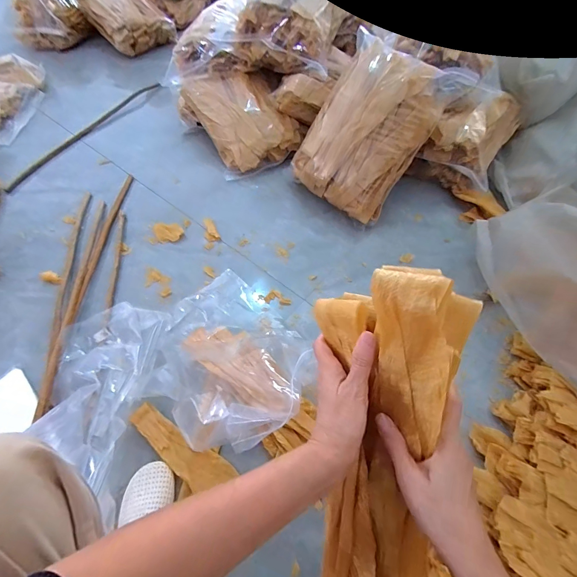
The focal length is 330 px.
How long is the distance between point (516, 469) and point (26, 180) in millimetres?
1562

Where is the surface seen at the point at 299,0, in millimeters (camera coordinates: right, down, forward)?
(33, -854, 964)

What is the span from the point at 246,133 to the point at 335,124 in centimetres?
31.1

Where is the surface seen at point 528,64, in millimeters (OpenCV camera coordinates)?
(751, -701, 1018)

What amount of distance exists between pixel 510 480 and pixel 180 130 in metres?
1.44

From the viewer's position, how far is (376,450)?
334mm

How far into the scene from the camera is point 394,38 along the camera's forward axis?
95.6cm

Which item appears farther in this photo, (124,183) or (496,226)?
(124,183)

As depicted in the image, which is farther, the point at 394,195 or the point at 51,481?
the point at 394,195

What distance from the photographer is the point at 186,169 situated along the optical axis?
1.14 meters

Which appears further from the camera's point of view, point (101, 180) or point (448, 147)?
point (101, 180)

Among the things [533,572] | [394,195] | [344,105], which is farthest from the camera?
[394,195]

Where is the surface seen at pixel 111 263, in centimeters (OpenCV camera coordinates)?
(-50.9, -7.2, 93.4)

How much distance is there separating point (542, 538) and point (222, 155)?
1229 mm

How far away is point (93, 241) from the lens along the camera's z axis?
3.122ft

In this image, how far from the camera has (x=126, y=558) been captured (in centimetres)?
22.8

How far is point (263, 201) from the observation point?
41.83 inches

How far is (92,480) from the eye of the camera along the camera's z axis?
0.54m

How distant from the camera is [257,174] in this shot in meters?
1.11

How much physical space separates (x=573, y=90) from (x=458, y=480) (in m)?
1.41

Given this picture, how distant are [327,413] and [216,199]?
2.946ft

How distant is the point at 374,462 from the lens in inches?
13.19

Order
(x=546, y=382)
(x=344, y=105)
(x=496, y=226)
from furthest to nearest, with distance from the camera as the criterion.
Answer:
1. (x=344, y=105)
2. (x=496, y=226)
3. (x=546, y=382)
